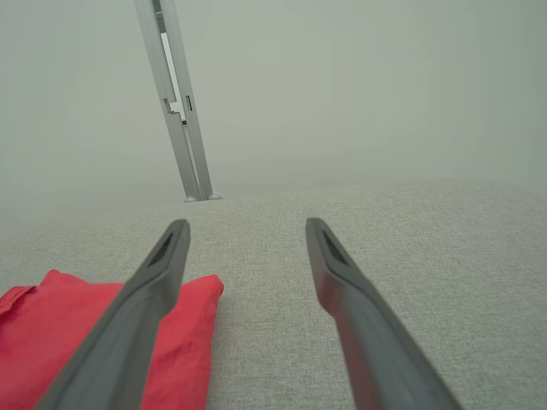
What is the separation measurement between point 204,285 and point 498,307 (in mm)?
237

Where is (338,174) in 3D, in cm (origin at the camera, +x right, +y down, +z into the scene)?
(16.6, -7.8, 77.4)

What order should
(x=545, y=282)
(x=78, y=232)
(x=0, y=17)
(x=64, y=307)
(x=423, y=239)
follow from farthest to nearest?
(x=0, y=17) → (x=78, y=232) → (x=423, y=239) → (x=545, y=282) → (x=64, y=307)

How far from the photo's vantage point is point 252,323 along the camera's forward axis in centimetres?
24.4

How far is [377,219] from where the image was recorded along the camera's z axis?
37.5 cm

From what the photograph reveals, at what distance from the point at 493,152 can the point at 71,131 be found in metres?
1.05

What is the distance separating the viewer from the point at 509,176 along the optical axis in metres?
0.79

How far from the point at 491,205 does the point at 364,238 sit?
0.18 metres

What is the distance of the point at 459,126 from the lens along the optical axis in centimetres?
72.8

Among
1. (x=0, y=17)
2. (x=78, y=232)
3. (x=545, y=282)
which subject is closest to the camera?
(x=545, y=282)

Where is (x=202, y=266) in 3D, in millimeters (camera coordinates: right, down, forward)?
(-77, 67, 309)

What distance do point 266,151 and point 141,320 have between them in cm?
69.1

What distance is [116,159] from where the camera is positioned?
72.8 cm

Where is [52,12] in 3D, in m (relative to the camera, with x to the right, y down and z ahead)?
(-0.479, -0.423, 0.567)

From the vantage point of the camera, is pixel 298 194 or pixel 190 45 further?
pixel 190 45

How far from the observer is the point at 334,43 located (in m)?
0.63

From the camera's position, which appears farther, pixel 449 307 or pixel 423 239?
pixel 423 239

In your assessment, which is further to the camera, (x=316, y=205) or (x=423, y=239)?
(x=316, y=205)

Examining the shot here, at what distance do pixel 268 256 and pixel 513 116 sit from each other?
0.73 m

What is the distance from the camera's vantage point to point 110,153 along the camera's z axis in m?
0.72

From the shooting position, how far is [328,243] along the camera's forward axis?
0.323 ft

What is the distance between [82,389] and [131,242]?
0.35 metres

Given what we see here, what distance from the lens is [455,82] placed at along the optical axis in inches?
26.88
